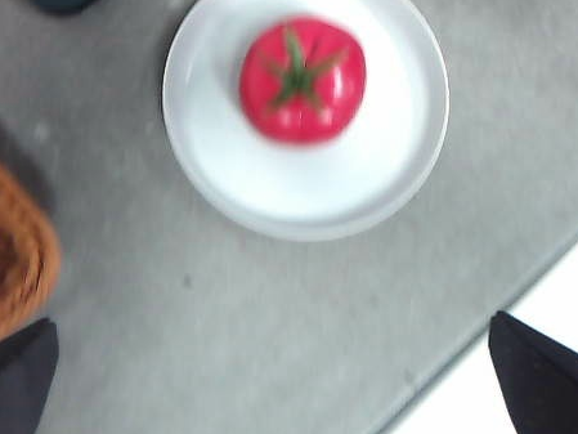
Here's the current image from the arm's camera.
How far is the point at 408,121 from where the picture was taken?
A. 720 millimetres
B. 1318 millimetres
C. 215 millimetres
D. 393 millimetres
D
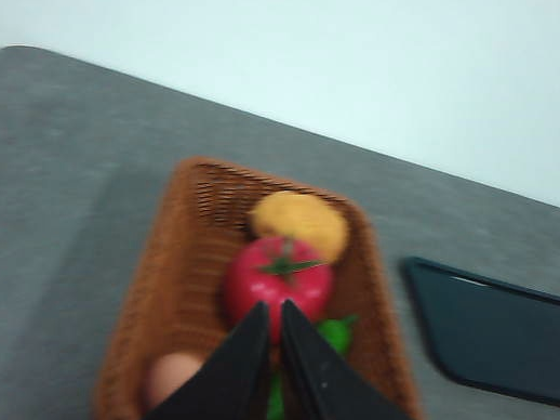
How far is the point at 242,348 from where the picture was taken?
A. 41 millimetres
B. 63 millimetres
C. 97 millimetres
C
